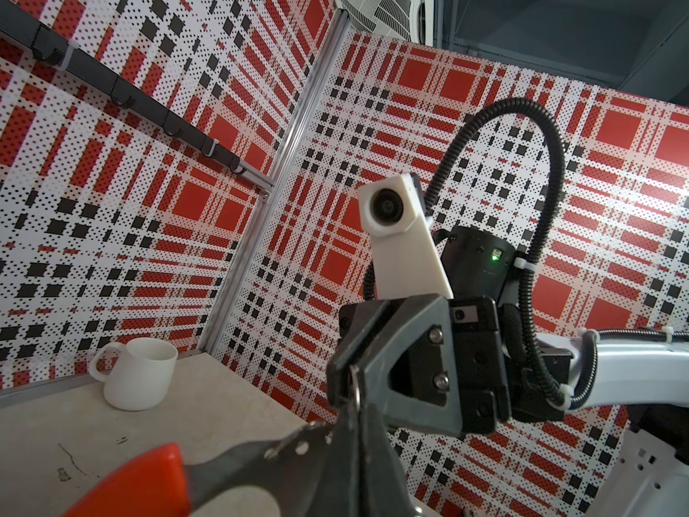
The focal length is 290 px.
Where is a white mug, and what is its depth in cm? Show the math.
Pixel: (136, 375)
Edges: (89, 374), (172, 374)
Size in pixels = 172 - 89 = 83 px
Actual size ≈ 13.9 cm
Distance from the camera = focal length × actual size / size in pixels = 290 × 13.9 / 83 = 48.6 cm
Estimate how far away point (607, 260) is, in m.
0.60
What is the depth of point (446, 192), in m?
0.70
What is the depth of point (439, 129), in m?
0.72
